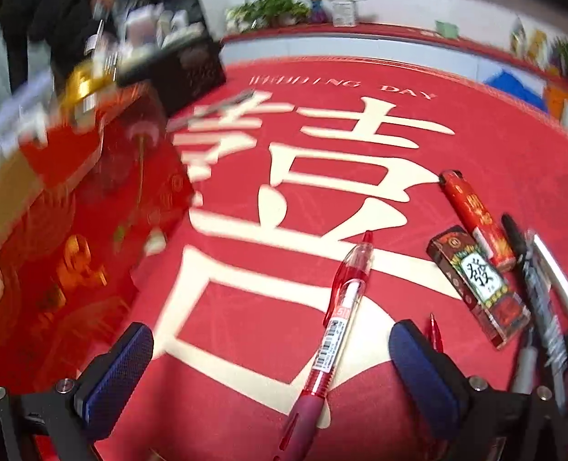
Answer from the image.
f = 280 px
the point at column 473, row 76 distance to camera: 1049 mm
the point at column 129, row 129 observed depth: 127 mm
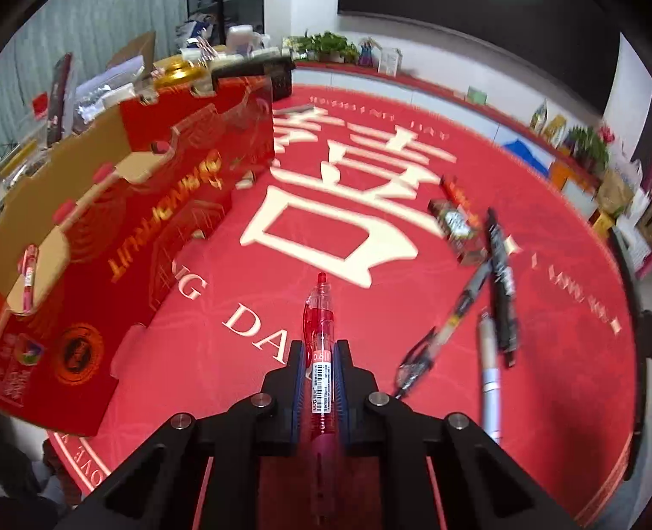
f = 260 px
the point at column 227, row 425 distance to camera: 62 mm
the point at column 189, row 140 observed depth: 126 mm
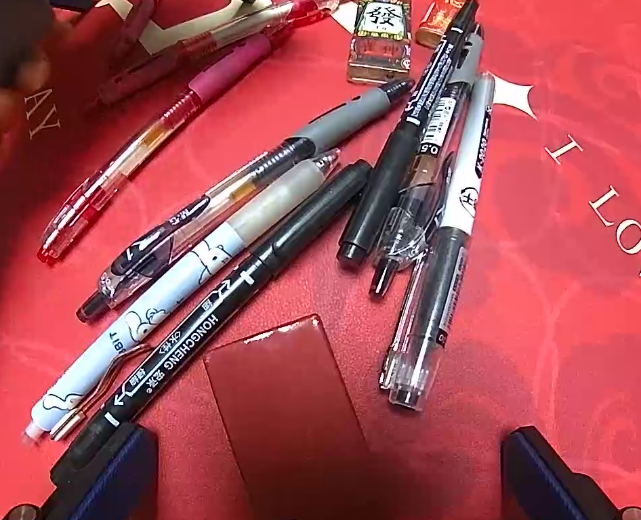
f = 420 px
the point at column 204, row 417 distance to camera: 110 mm
the point at column 345, row 209 observed depth: 132 mm
